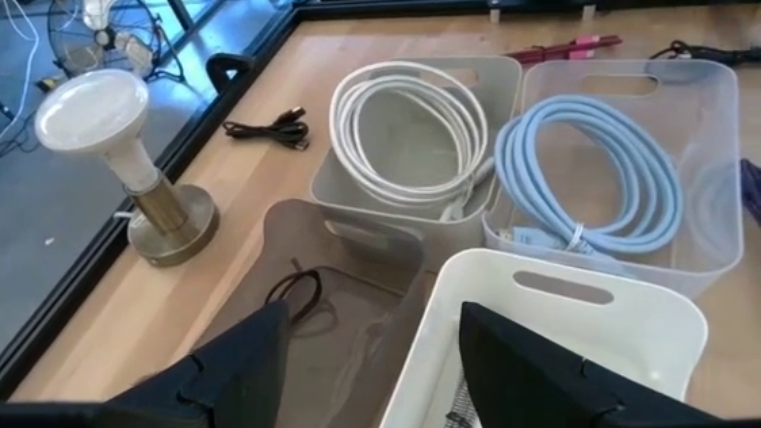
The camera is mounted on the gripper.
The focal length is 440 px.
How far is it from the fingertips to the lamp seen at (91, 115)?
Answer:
About 336 millimeters.
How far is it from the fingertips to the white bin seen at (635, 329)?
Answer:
About 233 millimeters.
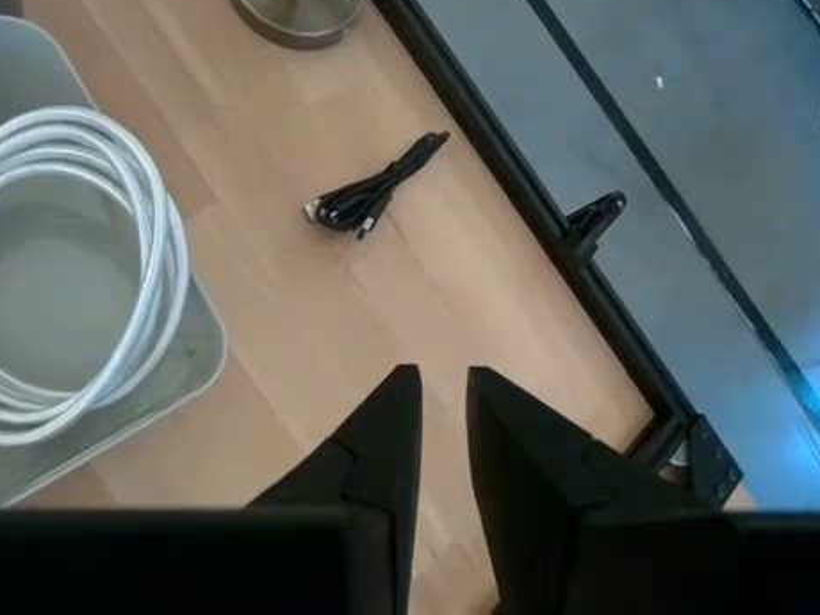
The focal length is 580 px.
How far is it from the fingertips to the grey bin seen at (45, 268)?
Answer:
About 284 millimeters.
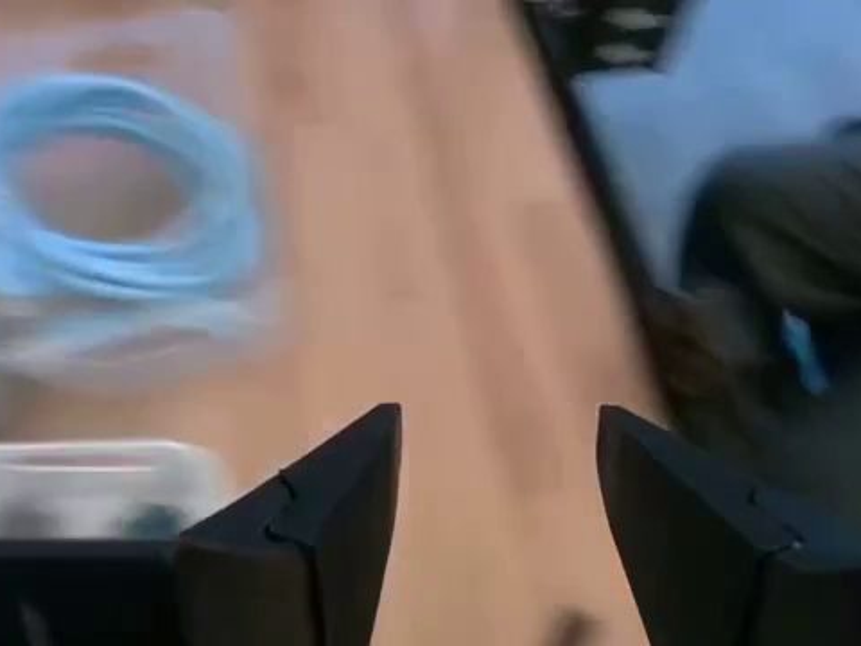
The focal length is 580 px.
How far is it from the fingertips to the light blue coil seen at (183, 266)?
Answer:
About 232 millimeters.
